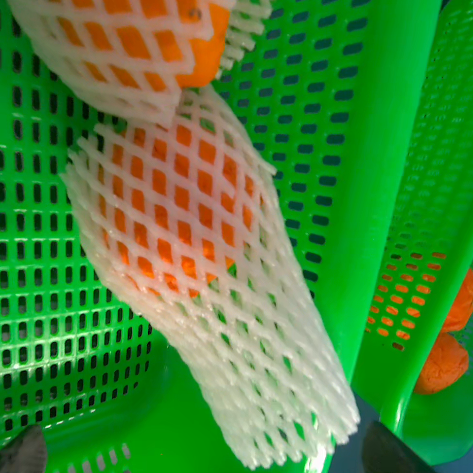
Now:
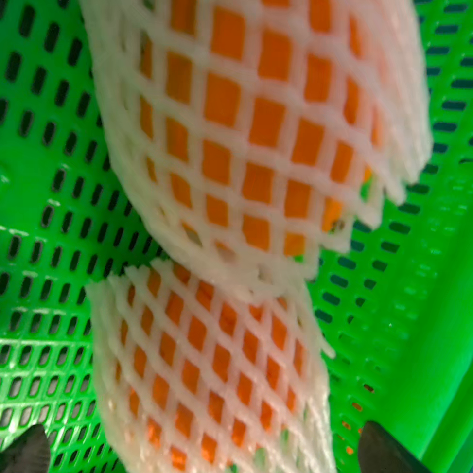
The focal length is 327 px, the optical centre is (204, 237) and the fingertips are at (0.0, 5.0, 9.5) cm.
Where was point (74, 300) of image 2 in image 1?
[64, 199]
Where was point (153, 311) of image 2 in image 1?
[122, 177]
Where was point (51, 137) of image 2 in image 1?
out of view
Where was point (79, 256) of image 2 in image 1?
[56, 161]
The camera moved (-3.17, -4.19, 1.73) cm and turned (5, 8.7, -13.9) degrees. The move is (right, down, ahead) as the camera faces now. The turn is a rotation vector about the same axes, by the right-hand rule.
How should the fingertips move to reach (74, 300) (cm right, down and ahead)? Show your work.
In image 1: (64, 199)
Lens distortion: small
With the camera's turn undone = (64, 199) rotated by (-5, -8.7, 13.9) degrees = (14, 185)
Parallax in y = 185 - 300 = -115 px
Pixels from centre = 185 - 237 = -52 px
Depth = (focal length · move down - pixels from centre · move ahead) / parallax = (327 · (-4.19) - (-52) · 1.73) / (-115) = (-1370.13 - (-89.96)) / (-115) = -1280.17 / (-115) = 11.1 cm
Right of the camera = (x - centre x) · depth / focal length = (74 - 204) · 11.1 / 327 = -4.4 cm
Down from the camera = (y - centre y) · depth / focal length = (300 - 237) · 11.1 / 327 = 2.1 cm
From the fingertips = (right, down, depth) - fingertips = (-4.4, 2.1, 11.1) - (0.0, 5.0, 9.5) = (-4.4, -2.9, 1.6) cm
Would closing now pinch that exact spot? no
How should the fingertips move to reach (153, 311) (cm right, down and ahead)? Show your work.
In image 1: (122, 177)
Lens distortion: small
With the camera's turn undone = (122, 177) rotated by (-5, -8.7, 13.9) degrees = (83, 179)
Parallax in y = 179 - 311 = -132 px
Pixels from centre = 179 - 237 = -58 px
Depth = (focal length · move down - pixels from centre · move ahead) / parallax = (327 · (-4.19) - (-58) · 1.73) / (-132) = (-1370.13 - (-100.34)) / (-132) = -1269.79 / (-132) = 9.6 cm
Right of the camera ≈ -1.5 cm
Down from the camera ≈ 2.0 cm
From the fingertips = (right, down, depth) - fingertips = (-1.5, 2.0, 9.6) - (0.0, 5.0, 9.5) = (-1.5, -3.0, 0.1) cm
Would closing now pinch that exact spot? no
